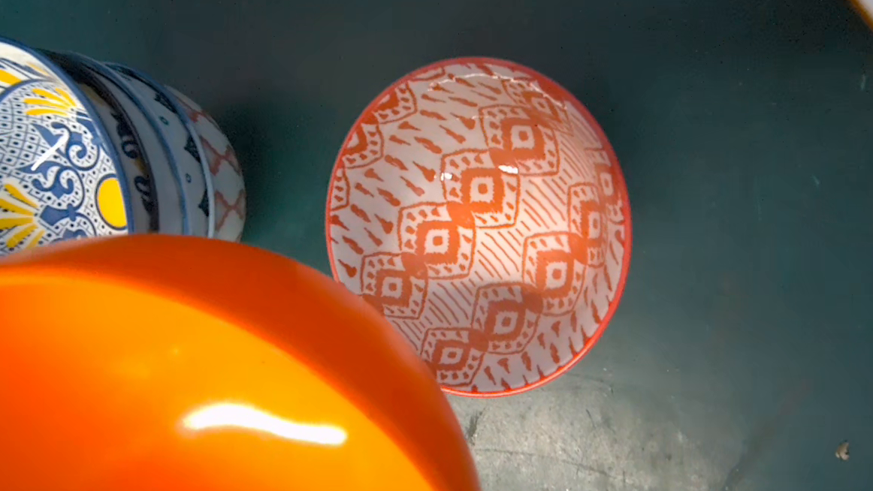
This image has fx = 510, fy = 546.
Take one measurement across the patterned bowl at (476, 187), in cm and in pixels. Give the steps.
Physical size ≈ 11.8 cm
Edges: (372, 103), (599, 336)
Size in pixels = sqrt((599 - 372)^2 + (336 - 103)^2) = 325 px
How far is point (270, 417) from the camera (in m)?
0.130
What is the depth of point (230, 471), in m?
0.131
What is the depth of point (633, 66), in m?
0.214
